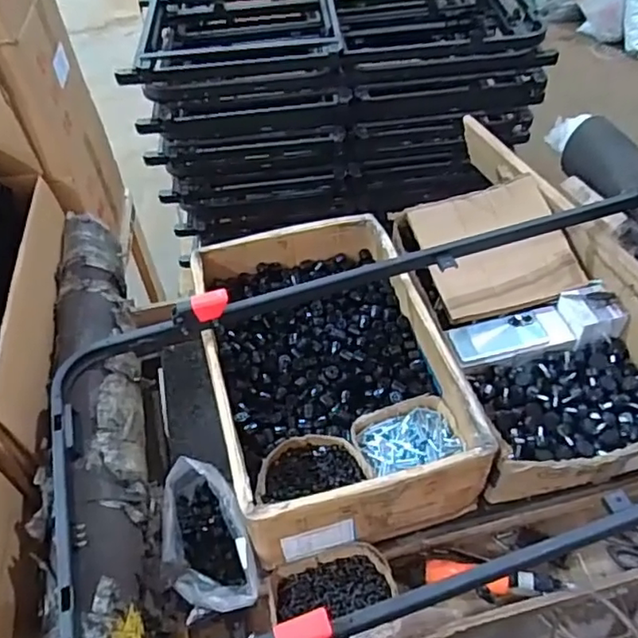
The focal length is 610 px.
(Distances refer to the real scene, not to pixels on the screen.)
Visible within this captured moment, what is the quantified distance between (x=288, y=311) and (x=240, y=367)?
14.4 centimetres

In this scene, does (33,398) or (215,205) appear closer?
(33,398)

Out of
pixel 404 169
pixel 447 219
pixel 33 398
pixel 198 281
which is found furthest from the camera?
pixel 404 169

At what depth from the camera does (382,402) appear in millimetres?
989

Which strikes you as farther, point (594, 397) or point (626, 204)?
point (626, 204)

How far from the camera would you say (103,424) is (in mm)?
839

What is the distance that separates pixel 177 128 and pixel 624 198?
3.595ft

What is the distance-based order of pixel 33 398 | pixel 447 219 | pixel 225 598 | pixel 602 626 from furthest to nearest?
pixel 602 626, pixel 447 219, pixel 33 398, pixel 225 598

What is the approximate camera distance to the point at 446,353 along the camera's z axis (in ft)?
3.00

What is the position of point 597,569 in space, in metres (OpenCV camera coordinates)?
(0.416, 0.374, 0.906)

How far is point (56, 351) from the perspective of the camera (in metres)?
0.97

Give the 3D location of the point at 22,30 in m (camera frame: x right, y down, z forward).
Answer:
(-0.485, -0.472, 0.991)

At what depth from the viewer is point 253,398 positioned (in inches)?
39.44

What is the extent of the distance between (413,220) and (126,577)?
2.619 ft

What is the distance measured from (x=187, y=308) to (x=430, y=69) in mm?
1068

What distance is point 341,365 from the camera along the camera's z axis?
1.04 m

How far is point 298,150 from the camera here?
1.78 m

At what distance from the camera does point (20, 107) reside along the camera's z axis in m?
1.02

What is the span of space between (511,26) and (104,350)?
4.836 ft

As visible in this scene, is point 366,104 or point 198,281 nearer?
point 198,281

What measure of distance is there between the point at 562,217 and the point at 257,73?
34.86 inches

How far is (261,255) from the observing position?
1138 millimetres

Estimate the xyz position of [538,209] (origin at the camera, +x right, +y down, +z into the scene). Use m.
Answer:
(0.418, -0.208, 1.152)
